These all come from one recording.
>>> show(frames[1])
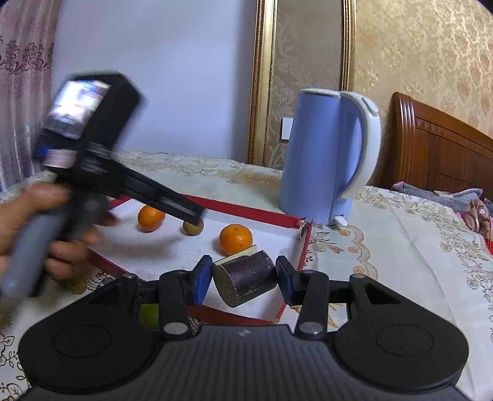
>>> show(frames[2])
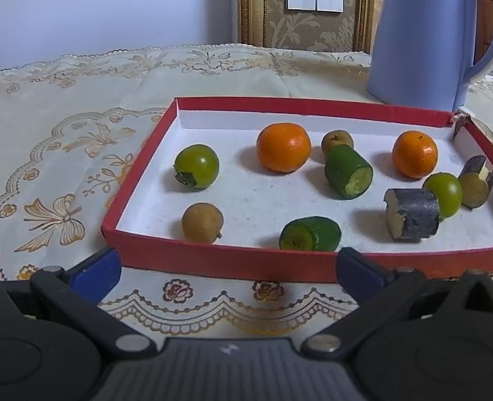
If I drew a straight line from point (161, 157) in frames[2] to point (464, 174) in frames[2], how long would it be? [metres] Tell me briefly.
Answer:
Straight line: 0.265 m.
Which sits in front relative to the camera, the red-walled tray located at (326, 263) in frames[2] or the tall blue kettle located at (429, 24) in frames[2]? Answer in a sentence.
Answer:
The red-walled tray is the nearer one.
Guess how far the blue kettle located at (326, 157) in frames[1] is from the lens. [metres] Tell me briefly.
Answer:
0.357 m.
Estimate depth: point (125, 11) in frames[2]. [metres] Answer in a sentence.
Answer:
The depth is 0.768 m.
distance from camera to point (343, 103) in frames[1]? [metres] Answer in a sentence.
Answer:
I'd estimate 0.317 m.
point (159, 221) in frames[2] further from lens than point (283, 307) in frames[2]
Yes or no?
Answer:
yes
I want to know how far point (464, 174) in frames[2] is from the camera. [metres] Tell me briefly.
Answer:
About 0.231 m.
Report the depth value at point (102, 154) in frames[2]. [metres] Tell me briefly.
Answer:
Somewhere near 0.293 m.
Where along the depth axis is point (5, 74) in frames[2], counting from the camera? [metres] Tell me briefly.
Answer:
About 0.549 m from the camera.
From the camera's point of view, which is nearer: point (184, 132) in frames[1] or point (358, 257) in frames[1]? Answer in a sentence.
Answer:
That would be point (358, 257) in frames[1].
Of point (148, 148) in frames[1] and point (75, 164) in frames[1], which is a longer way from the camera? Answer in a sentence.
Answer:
Point (148, 148) in frames[1], it's more distant.
